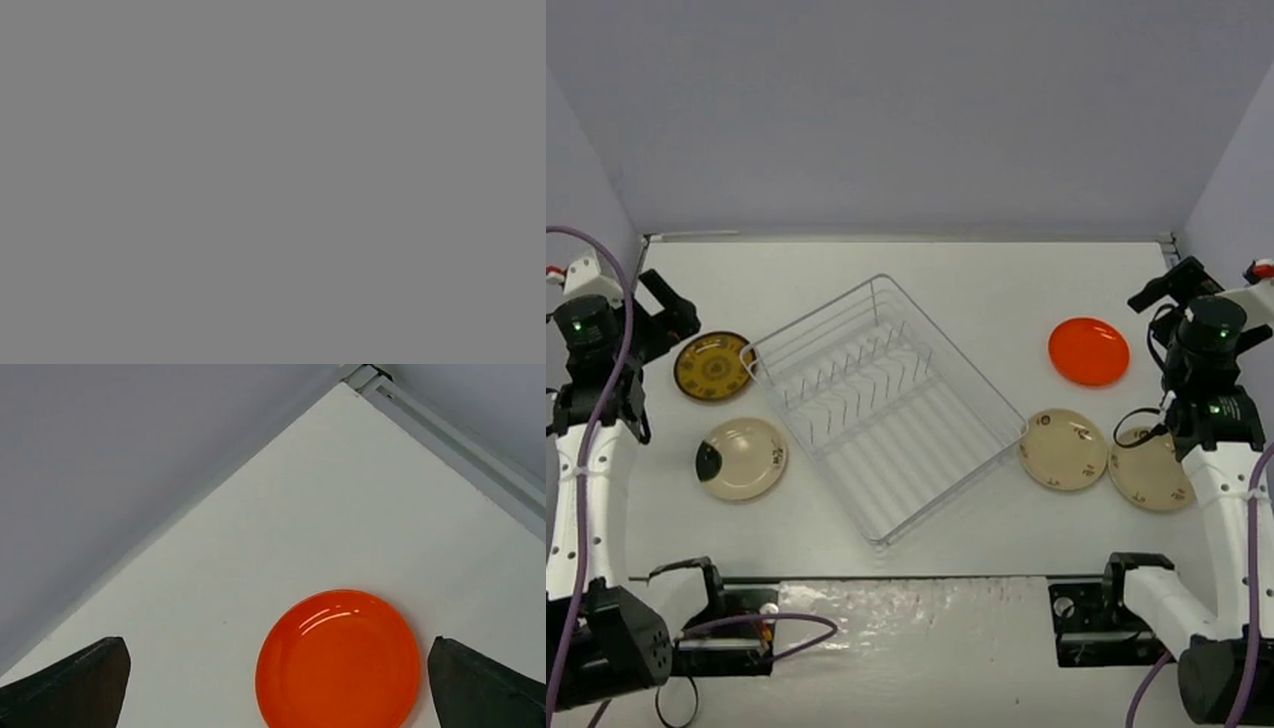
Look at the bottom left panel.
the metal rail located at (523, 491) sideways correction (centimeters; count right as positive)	+22.3
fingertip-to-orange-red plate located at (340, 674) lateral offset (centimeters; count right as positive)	+5.6
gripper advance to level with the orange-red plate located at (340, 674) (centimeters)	14.6
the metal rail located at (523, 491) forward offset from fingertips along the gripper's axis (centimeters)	27.7
